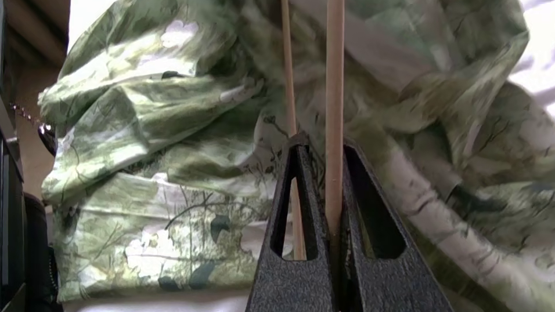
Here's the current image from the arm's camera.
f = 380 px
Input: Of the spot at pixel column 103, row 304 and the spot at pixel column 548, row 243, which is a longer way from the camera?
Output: spot at pixel column 103, row 304
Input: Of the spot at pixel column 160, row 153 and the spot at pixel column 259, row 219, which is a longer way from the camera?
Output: spot at pixel column 160, row 153
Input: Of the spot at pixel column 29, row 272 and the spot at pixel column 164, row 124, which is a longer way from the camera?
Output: spot at pixel column 29, row 272
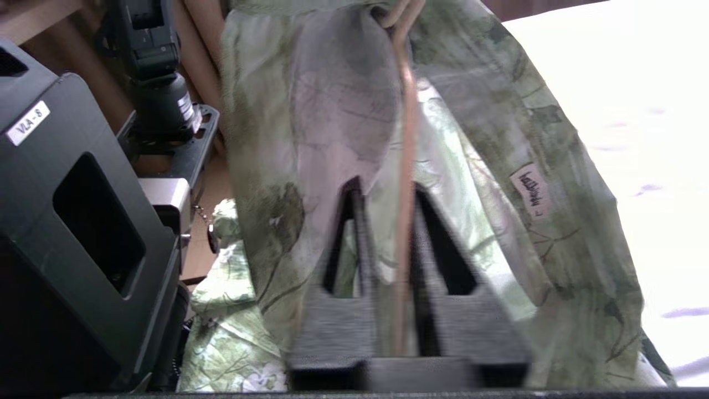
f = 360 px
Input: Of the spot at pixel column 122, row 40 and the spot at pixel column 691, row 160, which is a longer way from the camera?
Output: spot at pixel column 122, row 40
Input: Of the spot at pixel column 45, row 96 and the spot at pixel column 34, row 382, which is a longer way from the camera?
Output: spot at pixel column 34, row 382
